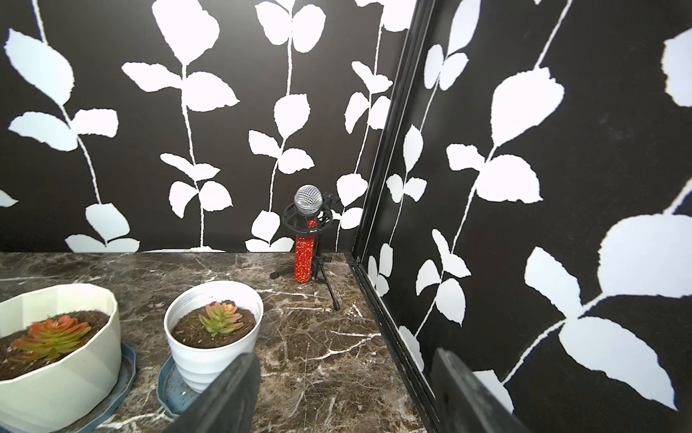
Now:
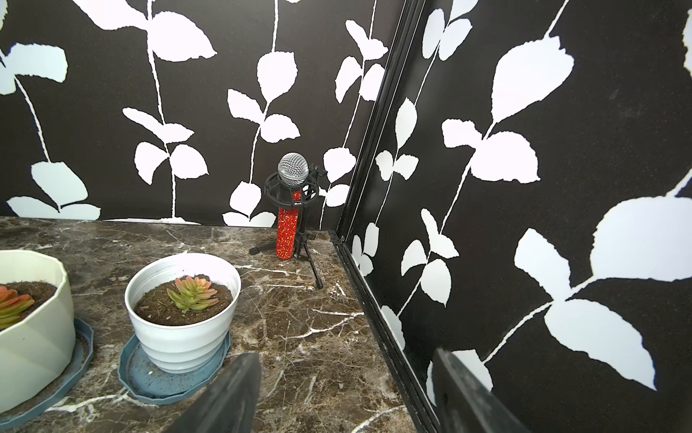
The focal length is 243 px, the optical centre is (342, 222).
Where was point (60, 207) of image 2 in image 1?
[106, 242]
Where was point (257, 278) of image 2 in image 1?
[277, 301]
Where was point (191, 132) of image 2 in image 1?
[218, 170]
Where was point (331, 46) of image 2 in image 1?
[339, 85]
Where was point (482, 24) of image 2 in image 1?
[477, 57]
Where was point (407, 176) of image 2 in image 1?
[416, 199]
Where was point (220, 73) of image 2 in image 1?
[242, 117]
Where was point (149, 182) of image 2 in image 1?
[181, 216]
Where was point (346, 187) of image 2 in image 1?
[359, 210]
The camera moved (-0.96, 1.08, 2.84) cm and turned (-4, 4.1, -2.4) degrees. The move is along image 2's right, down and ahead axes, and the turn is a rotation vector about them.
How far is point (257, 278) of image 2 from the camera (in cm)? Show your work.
In image 1: (277, 301)
Lens distortion: small
With the camera's turn undone = (277, 301) rotated by (4, -4.1, 2.4) degrees = (257, 281)
Disparity in y = 281 - 278 = 3 px, too small to triangulate
Depth by eye ~ 52.9 cm
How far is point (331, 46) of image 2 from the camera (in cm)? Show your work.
In image 1: (339, 85)
Lens distortion: small, but non-square pixels can throw off triangulation
Depth by eye ~ 53.0 cm
